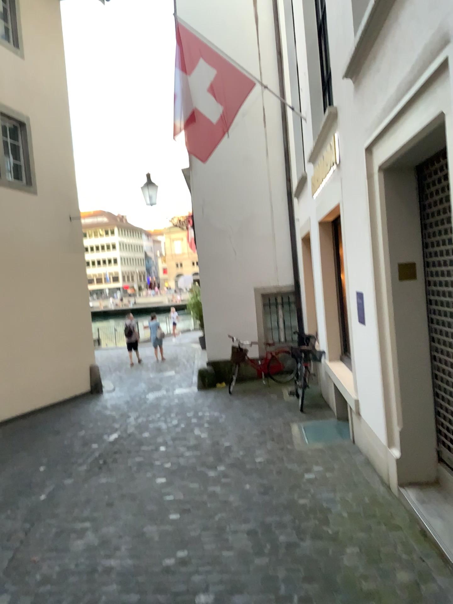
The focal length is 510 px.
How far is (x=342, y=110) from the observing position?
435 centimetres

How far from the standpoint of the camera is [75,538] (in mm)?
3627

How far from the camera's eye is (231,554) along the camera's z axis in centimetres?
315

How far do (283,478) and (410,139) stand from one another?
2979 mm

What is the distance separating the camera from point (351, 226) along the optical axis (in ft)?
13.8

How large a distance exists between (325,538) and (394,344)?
56.4 inches

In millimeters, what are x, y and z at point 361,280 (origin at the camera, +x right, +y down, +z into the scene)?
(1076, -116, 4016)

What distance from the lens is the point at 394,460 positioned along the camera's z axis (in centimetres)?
372

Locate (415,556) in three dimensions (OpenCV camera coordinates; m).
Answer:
(1.06, 1.47, 2.84)

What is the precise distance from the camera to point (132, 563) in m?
3.19

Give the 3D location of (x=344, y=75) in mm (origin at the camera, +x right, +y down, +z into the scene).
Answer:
(937, -1732, 3982)

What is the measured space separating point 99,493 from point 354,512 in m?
2.11

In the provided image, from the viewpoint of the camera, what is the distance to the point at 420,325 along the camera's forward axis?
3580 millimetres

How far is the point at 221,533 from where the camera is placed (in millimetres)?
3453

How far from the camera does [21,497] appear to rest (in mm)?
4305

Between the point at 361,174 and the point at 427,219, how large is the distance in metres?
0.58

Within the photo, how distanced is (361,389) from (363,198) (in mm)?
1595

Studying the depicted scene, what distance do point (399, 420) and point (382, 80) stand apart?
2357mm
